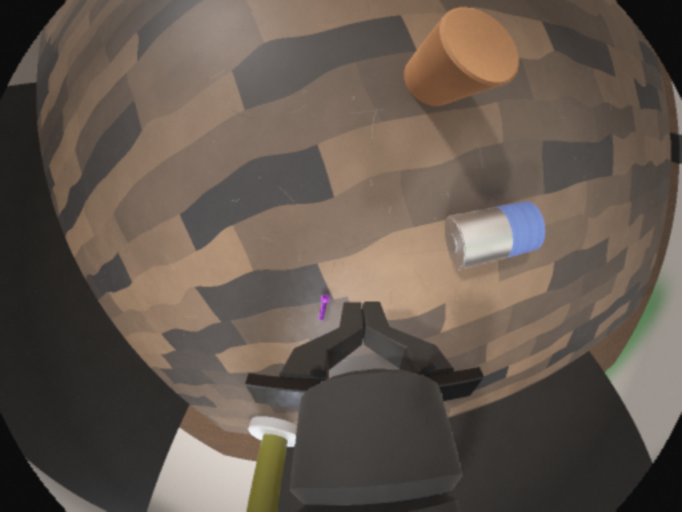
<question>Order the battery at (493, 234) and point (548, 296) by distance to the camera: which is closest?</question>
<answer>the battery at (493, 234)</answer>
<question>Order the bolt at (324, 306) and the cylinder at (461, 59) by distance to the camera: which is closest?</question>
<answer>the cylinder</answer>
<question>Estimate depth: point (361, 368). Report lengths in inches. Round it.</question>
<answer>8 inches</answer>
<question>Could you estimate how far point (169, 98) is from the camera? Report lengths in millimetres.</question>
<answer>104 millimetres</answer>
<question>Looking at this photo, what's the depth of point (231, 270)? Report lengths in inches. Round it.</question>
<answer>6 inches</answer>
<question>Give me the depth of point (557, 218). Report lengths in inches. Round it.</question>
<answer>5 inches</answer>
